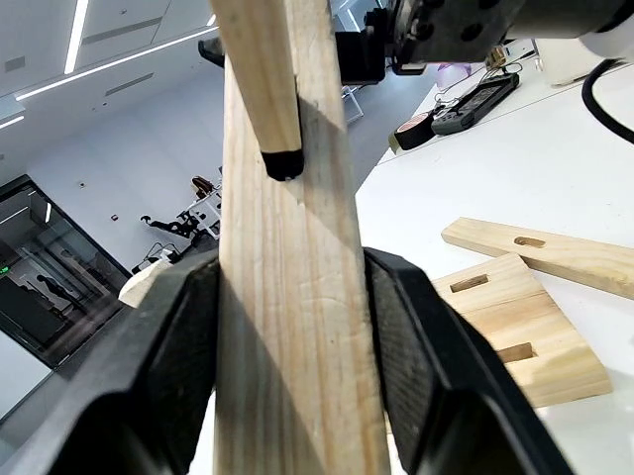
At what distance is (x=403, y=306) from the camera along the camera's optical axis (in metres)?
0.066

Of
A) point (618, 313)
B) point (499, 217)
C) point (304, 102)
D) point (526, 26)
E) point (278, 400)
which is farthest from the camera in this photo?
point (499, 217)

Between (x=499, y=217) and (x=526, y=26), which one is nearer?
(x=526, y=26)

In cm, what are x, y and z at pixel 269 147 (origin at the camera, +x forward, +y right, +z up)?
(8.2, -1.2, 2.8)

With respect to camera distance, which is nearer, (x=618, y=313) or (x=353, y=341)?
(x=353, y=341)

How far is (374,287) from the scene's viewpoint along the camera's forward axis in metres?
0.083

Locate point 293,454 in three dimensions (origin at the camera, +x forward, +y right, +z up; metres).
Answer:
(0.068, -0.004, -0.046)

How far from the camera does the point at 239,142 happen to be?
9.6 cm

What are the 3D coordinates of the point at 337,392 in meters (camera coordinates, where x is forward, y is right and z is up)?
(0.071, 0.006, -0.034)

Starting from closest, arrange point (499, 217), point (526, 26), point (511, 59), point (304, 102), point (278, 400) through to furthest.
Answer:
point (278, 400)
point (304, 102)
point (526, 26)
point (499, 217)
point (511, 59)

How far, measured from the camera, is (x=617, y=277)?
20.6 cm

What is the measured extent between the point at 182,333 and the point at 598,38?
0.802 ft

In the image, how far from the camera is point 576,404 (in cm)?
17.9

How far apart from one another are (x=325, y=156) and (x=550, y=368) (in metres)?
0.190

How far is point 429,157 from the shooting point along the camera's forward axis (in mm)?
628

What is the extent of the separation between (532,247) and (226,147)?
284 millimetres

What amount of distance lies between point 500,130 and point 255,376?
638 mm

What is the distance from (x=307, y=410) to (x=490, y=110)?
0.756 meters

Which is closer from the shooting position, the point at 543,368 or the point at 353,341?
the point at 353,341

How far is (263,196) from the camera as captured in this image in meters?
0.089

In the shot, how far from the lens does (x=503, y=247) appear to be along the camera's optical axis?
290mm

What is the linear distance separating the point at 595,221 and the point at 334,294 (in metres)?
0.327

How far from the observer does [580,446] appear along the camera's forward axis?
0.161 metres
